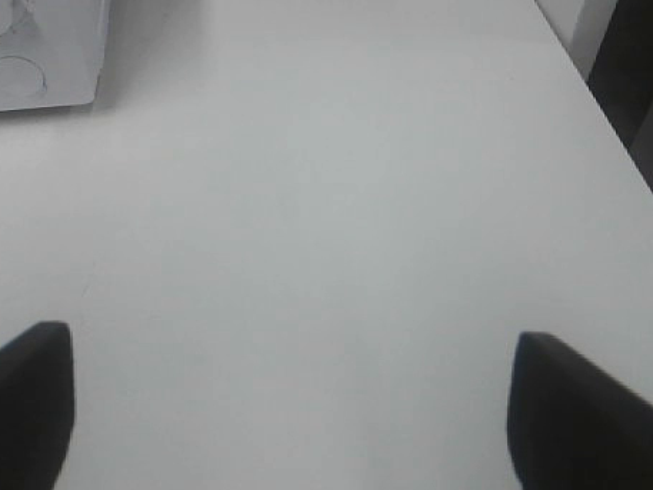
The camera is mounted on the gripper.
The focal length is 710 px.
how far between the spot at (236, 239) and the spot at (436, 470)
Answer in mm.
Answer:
176
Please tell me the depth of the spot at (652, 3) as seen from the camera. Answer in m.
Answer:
1.12
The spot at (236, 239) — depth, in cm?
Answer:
44
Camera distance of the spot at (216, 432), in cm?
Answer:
36
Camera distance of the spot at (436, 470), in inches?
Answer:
14
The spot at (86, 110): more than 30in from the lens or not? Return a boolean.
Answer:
False
